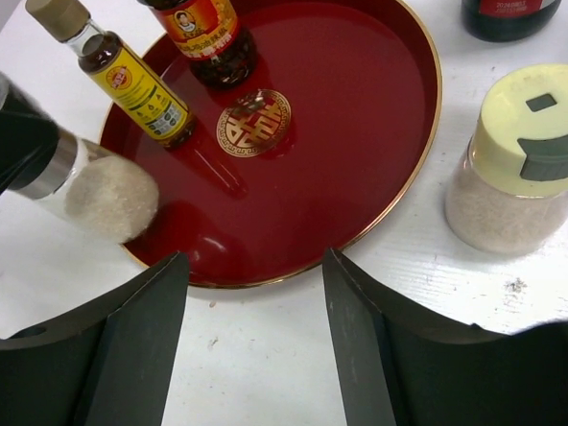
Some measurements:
Q: What lateral offset separates the gold emblem at x=251, y=127 from the gripper's fingertips? Roughly is fine. Say it as you would aloud.
A: Left: seven millimetres.
Q: Does the shaker at x=509, y=191 lie on the left-hand or right-hand side of the gripper?
A: Right.
Q: How far to the side of the end effector does the tray at x=347, y=74 lie? Roughly is fine. Say it as you would aloud.
A: Right: seventy-four millimetres.
Q: How far to the left or right of where the gripper is pointing is the tall bottle at x=192, y=5? Roughly is fine. Say it as you would aloud.
A: Left: forty-nine millimetres.
Q: Checking: how far is the shaker at x=509, y=191 from my camera right now? Roughly is fine. Say it as you would aloud.
A: One hundred sixty-six millimetres.
Q: The tray at x=347, y=74: how far in front of the fingers, along the direction the hand points? Roughly is fine. Say it as you would aloud.
A: Two hundred seven millimetres.
